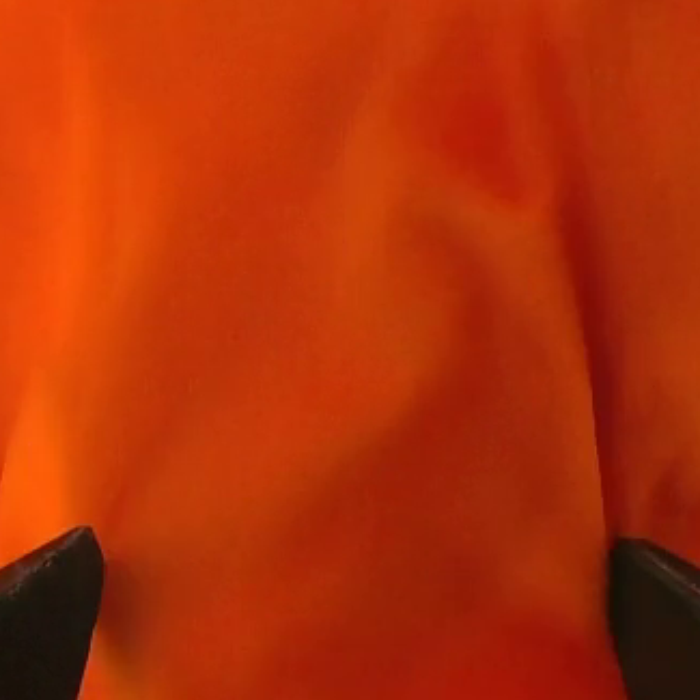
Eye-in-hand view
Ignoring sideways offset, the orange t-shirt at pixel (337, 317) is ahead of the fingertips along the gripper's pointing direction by 1.3 in.
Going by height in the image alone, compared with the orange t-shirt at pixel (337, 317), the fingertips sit lower.
